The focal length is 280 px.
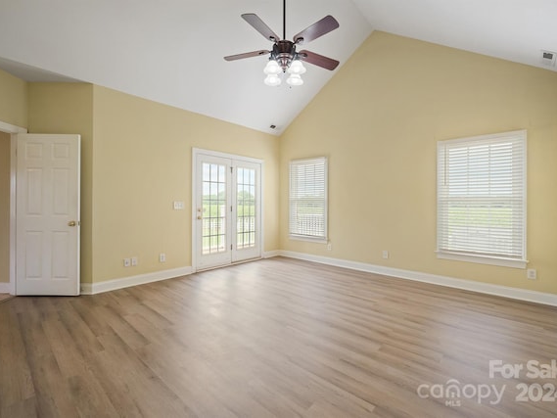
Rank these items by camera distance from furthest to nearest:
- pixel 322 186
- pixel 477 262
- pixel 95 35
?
pixel 322 186, pixel 477 262, pixel 95 35

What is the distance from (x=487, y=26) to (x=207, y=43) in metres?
3.51

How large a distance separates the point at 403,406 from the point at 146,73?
4.85m

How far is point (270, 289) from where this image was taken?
4.18 meters

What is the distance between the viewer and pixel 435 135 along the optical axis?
4.42 metres

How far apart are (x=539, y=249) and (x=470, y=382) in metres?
2.65

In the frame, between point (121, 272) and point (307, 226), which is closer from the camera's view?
point (121, 272)

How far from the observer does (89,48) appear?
3490 millimetres

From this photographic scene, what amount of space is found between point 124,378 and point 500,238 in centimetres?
467

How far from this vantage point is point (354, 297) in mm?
3825

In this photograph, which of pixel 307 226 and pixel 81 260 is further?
pixel 307 226

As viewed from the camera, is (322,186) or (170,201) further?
(322,186)

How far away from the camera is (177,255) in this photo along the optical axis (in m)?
4.94

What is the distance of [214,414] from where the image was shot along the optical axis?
5.55 feet

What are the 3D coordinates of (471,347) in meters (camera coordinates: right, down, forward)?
(1.74, 1.25, 2.51)

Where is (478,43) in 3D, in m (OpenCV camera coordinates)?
(2.63, -2.18, 3.66)

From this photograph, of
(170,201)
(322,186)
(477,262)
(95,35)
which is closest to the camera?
(95,35)

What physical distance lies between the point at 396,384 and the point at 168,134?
15.3ft

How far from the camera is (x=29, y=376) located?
2.07 meters

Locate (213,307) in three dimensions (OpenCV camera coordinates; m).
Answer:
(-0.80, 1.23, 3.44)

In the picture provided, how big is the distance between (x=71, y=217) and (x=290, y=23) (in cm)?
421

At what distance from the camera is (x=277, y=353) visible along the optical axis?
2.39m

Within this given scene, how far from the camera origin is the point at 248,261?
605cm
